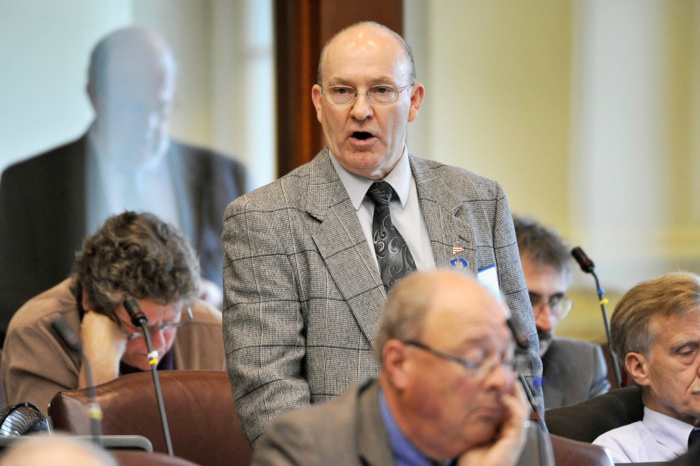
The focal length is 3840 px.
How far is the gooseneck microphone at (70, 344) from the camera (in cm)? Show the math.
Edges: (56, 318), (102, 444)
Physical size across the line of sight ≈ 20.5 cm
Size in the image = √((102 - 56)² + (444 - 318)²) = 134 px
Distance = focal length · physical size / size in the image = 3840 · 20.5 / 134 = 587.5 cm
